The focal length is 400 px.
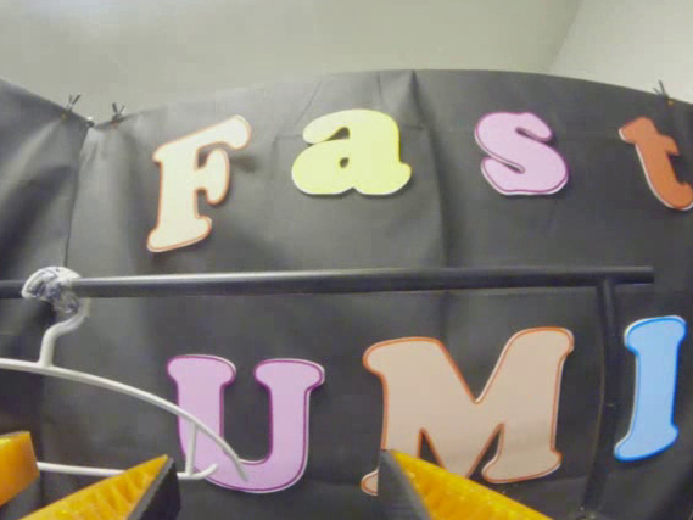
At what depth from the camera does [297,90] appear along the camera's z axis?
817 mm

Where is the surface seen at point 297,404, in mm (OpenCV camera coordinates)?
(-68, 246, 541)

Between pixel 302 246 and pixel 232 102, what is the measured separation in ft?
1.622

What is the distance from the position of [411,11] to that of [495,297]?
41.81 inches

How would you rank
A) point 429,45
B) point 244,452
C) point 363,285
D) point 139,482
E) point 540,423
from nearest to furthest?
point 139,482
point 363,285
point 540,423
point 244,452
point 429,45

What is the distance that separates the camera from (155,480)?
0.355 feet

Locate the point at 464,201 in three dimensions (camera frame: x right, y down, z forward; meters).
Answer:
(0.201, -0.113, 0.630)

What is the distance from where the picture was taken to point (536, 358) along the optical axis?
499 millimetres

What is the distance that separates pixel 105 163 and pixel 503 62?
4.284 ft

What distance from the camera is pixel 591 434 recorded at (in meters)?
0.452

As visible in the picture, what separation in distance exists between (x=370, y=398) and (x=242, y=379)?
0.207 metres

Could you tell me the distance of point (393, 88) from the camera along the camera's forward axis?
77.4cm

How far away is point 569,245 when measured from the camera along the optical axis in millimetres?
568

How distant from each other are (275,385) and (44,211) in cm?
68.5

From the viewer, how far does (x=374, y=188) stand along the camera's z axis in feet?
2.168

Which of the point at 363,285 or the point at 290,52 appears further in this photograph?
the point at 290,52

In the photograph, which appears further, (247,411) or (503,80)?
(503,80)

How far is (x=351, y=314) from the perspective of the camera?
22.63 inches

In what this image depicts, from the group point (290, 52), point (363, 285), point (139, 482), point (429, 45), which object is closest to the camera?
point (139, 482)

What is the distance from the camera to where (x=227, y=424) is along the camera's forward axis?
0.545m

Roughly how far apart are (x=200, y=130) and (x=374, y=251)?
20.88 inches

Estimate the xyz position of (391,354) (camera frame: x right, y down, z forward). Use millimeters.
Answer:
(66, 148, 524)

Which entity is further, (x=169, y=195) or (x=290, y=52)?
(x=290, y=52)
